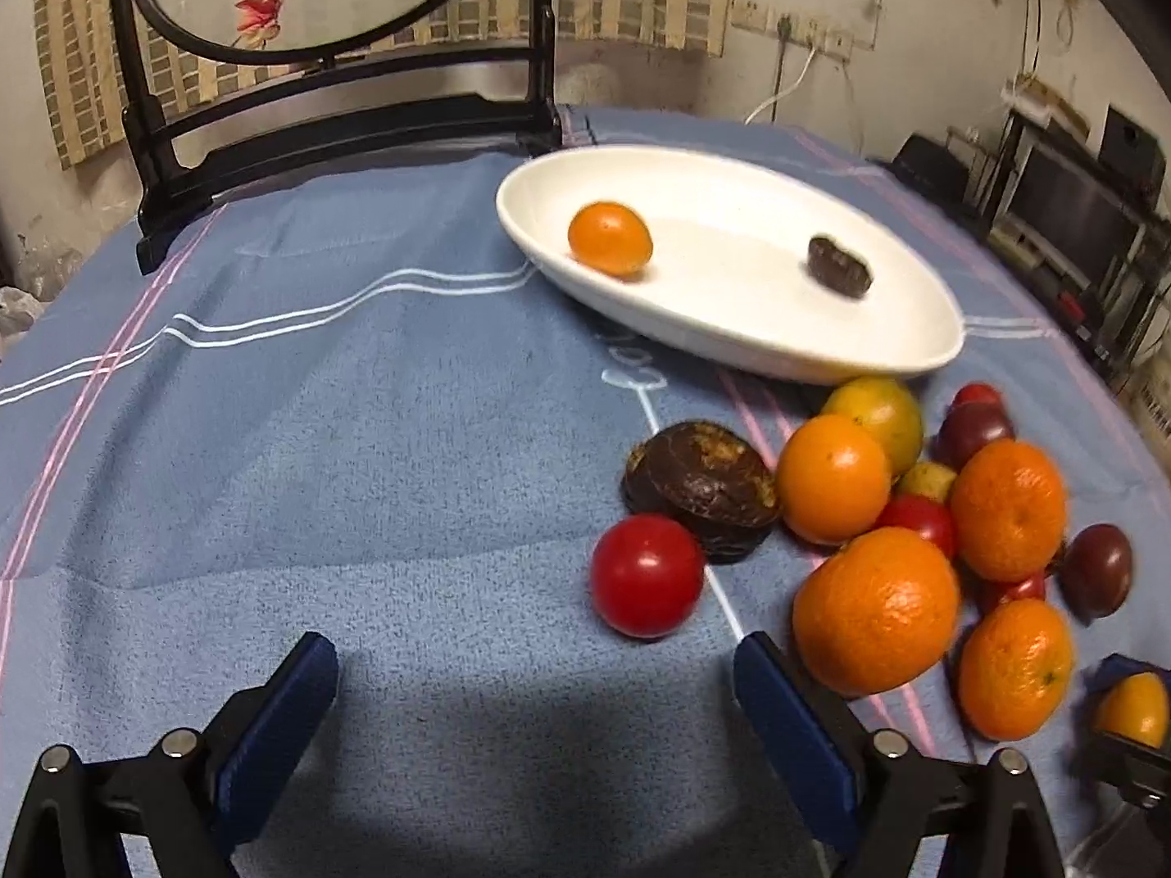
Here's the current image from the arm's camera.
Query: Estimate the distance between the camera and the blue striped cloth seen at (254, 452). Report lengths in mm. A rough figure will do. Say it as you would aloud.
Result: one hundred sixty millimetres
Query: How wide is the red tomato seen at (646, 574) where the fingers would close on it? Report lengths in mm. A rough figure will do. Say it as you would aloud.
Result: twenty-seven millimetres
Query: Need depth of the red tomato seen at (646, 574) from the camera. Report lengths in mm. A rough figure will do. Say it as you would aloud.
Result: one hundred ten millimetres
Query: How far is the red tomato seen at (646, 574) away from the blue striped cloth seen at (254, 452)? Report lengths in mm. A rough figure will do. Say it as you would aloud.
Result: one hundred thirty-nine millimetres
